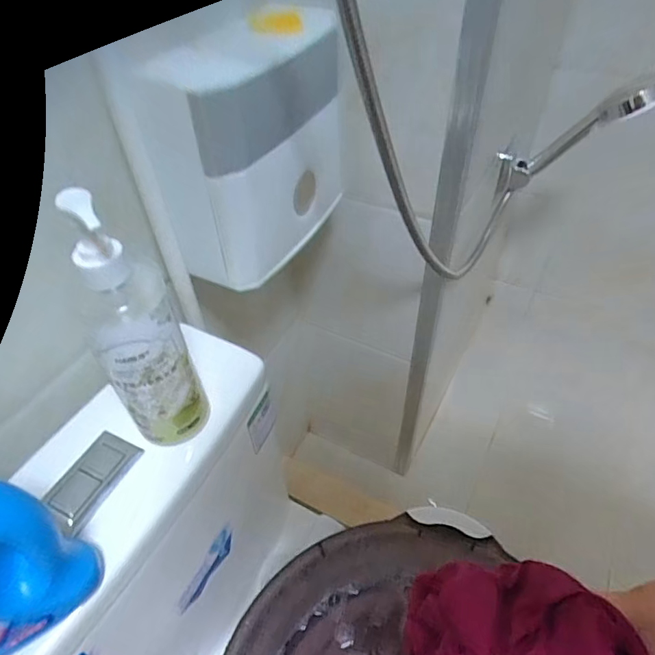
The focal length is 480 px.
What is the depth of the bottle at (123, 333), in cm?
35.7
